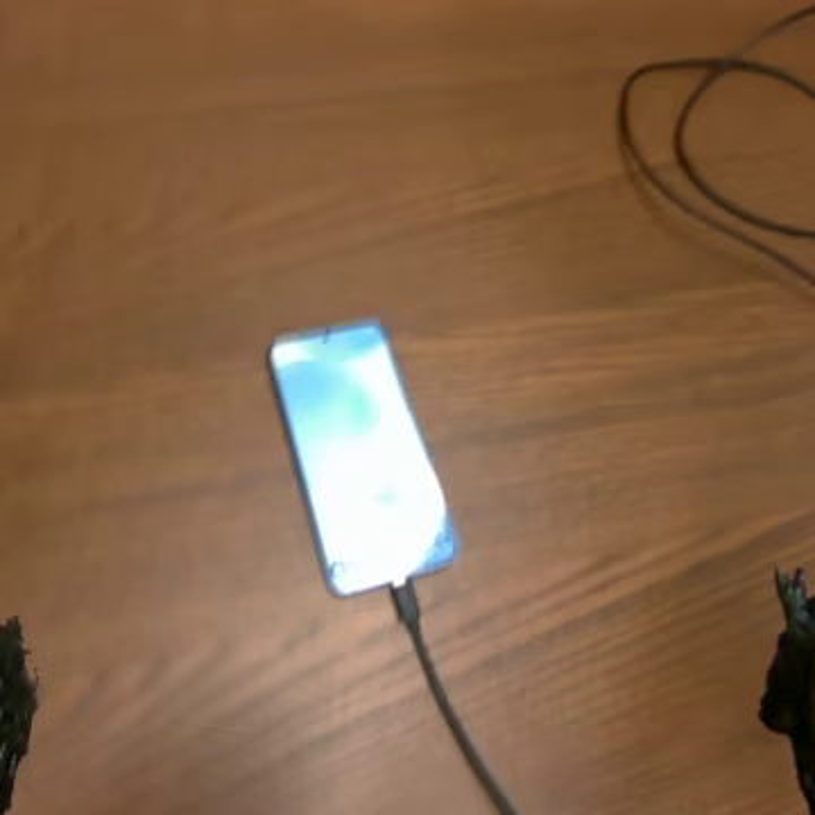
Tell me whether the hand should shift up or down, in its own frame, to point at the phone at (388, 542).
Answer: down
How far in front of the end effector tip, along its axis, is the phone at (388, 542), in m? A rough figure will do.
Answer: 0.27
